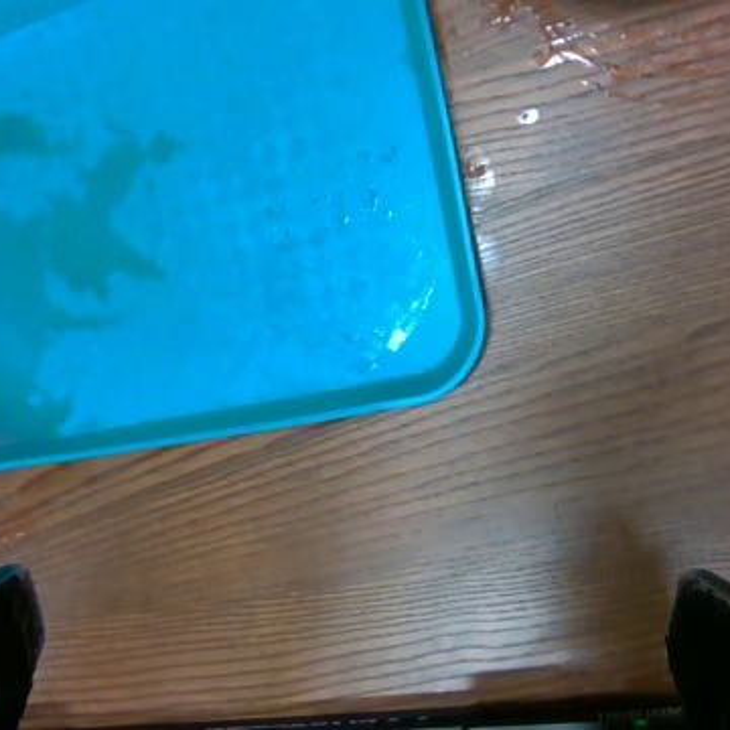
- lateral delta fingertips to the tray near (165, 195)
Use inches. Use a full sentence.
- The off-center distance of the tray near (165, 195) from the gripper centerline is 4.7 in left.
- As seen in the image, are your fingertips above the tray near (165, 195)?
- No.
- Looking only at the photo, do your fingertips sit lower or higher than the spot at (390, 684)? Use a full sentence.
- The fingertips are higher in the photo.
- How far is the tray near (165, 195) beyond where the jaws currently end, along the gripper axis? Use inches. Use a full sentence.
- Only counting the approach direction, the tray near (165, 195) is forward of the fingertip plane by 13.8 in.
